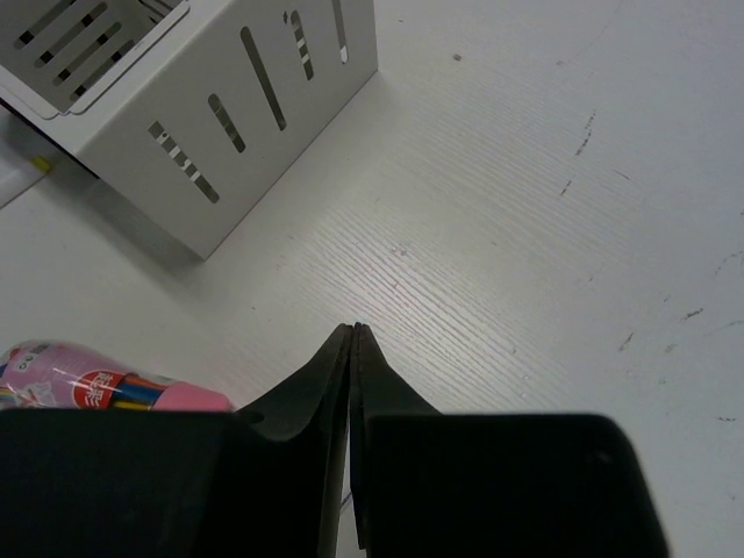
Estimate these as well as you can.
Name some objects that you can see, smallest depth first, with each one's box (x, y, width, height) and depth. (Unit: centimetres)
1. white plastic basket: [0, 0, 377, 258]; 21.4 cm
2. pink bottle: [0, 341, 233, 71]; 24.1 cm

